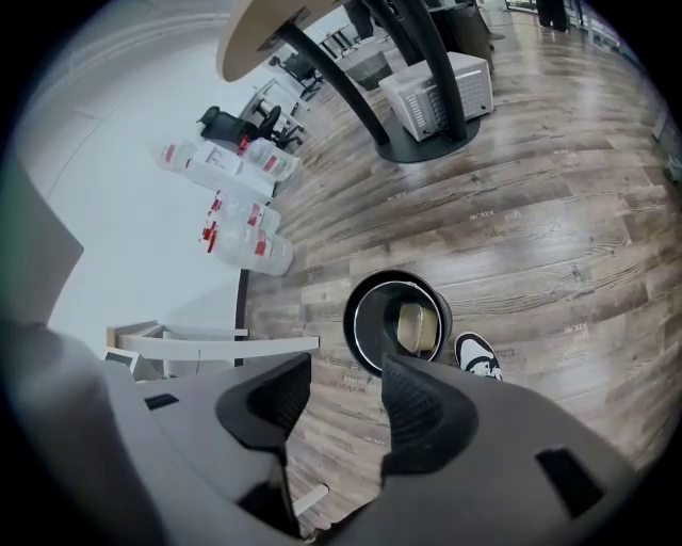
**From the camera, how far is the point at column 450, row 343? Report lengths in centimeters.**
44.6cm.

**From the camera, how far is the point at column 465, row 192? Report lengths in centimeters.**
49.1cm.

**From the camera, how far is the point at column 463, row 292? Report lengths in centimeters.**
45.4cm.

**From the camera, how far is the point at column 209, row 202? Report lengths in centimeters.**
128.3cm.

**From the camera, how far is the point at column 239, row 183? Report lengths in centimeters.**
133.6cm.

